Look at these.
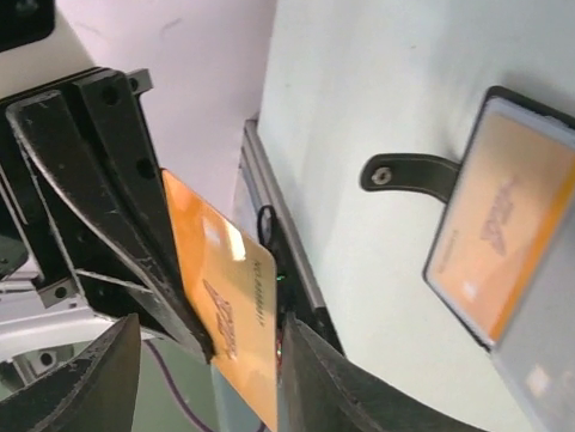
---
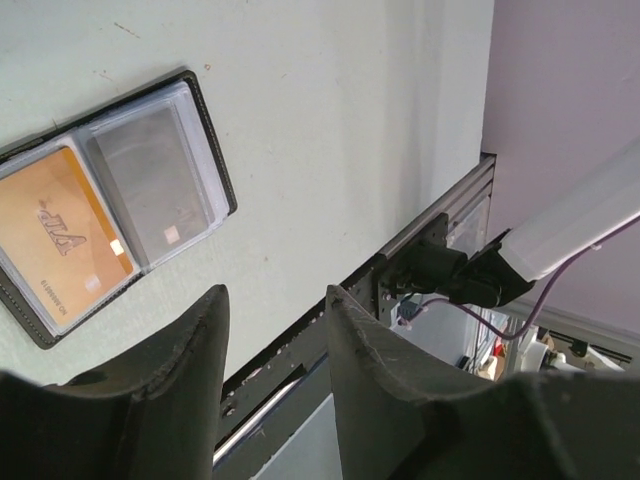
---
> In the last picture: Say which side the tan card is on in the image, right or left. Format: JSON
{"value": "left"}
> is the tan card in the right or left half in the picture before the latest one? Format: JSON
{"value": "right"}
